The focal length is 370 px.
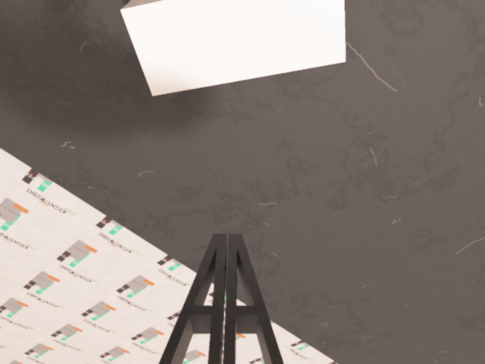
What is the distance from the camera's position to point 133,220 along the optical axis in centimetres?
25.5

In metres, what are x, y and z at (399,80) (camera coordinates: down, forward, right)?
(-0.052, 0.187, 0.080)

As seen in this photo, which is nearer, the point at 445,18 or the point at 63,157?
the point at 445,18

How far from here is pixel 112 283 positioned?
1.680 metres

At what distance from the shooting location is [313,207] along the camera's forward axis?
243 mm

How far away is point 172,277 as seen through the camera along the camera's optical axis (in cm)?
163.8

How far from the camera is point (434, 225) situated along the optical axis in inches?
9.89

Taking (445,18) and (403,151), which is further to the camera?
(403,151)

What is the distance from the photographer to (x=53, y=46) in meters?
0.181

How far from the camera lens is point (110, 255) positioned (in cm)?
155.7

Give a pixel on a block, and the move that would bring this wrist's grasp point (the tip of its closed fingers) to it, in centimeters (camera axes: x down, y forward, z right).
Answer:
(231, 39), offset (-7.9, 2.3, 0.1)

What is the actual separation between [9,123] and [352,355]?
355 mm

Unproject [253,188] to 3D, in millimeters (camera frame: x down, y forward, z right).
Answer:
(4, 234, 7)

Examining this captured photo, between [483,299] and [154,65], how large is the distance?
1.029 ft

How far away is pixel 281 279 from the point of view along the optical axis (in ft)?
0.957

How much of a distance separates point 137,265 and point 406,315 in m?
1.429

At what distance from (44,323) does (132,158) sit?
6.828 ft

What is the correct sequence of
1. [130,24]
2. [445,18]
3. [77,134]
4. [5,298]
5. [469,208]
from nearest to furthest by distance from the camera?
[130,24], [445,18], [77,134], [469,208], [5,298]
